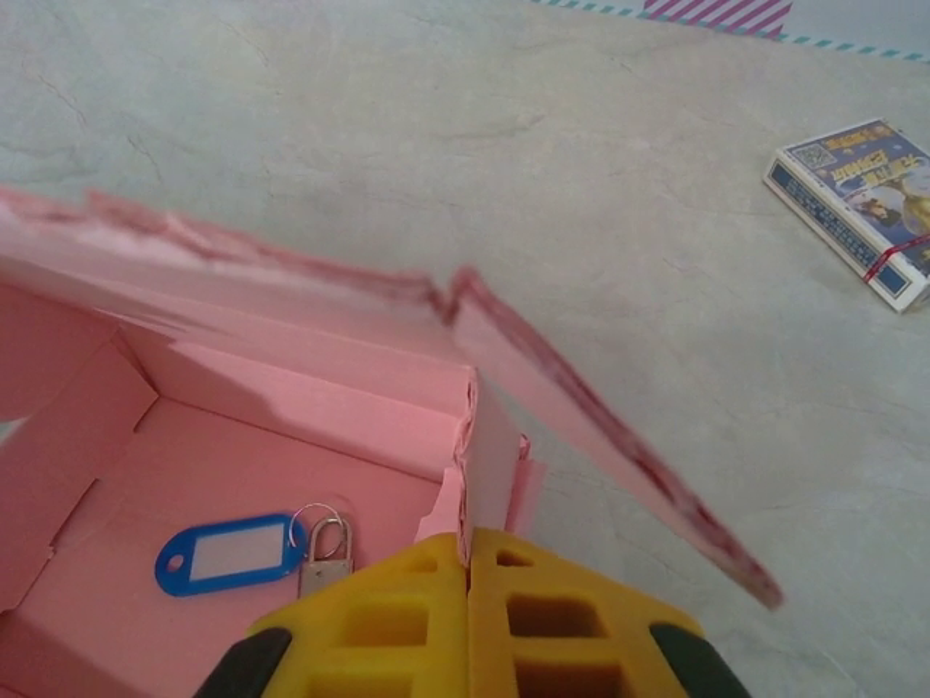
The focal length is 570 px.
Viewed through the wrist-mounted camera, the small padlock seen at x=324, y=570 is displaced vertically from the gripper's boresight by 7.2 centimeters down.
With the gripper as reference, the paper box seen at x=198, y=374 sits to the left.
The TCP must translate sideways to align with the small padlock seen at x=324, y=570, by 4.5 centimeters to the left.
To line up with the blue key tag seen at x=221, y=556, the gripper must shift left.
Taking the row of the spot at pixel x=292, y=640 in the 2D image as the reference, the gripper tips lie above it.
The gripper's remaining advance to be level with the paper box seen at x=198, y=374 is 10.0 centimeters.
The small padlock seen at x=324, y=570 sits 18.3 centimeters from the camera.
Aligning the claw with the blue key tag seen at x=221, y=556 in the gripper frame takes 7.9 centimeters to the left and 6.9 centimeters down.
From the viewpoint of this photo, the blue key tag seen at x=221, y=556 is 18.5 centimeters away.
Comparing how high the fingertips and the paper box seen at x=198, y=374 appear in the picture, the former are lower.
